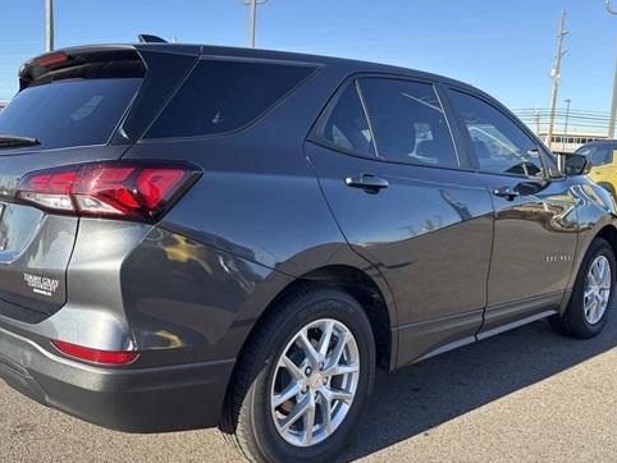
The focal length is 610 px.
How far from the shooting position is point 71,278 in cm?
212

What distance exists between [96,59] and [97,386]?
1.41 metres

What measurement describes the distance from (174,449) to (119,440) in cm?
28

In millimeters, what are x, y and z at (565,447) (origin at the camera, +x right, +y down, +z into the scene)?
(1258, 1059, 3106)

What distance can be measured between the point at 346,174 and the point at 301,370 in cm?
88

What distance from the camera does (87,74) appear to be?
2.64m

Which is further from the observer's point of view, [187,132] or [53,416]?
[53,416]

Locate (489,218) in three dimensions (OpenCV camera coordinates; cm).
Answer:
(102, -8, 353)

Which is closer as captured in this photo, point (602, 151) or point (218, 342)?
point (218, 342)

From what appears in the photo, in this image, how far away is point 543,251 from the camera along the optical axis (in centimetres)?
408

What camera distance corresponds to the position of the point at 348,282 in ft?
9.25

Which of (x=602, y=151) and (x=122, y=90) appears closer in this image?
(x=122, y=90)

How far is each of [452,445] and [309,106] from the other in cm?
177

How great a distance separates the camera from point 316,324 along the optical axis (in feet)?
8.70

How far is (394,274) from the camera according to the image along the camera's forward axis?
2.92 m

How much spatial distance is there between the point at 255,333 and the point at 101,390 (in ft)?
2.07

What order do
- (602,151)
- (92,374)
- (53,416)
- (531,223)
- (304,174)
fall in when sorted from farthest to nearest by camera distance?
(602,151) → (531,223) → (53,416) → (304,174) → (92,374)

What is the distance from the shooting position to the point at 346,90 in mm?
2928

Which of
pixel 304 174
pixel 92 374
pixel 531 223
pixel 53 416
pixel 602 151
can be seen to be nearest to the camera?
pixel 92 374

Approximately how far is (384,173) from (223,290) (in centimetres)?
108

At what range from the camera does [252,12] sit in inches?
803

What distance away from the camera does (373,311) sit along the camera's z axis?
3022 mm

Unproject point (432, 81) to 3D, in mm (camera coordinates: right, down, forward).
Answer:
(706, -863, 3540)
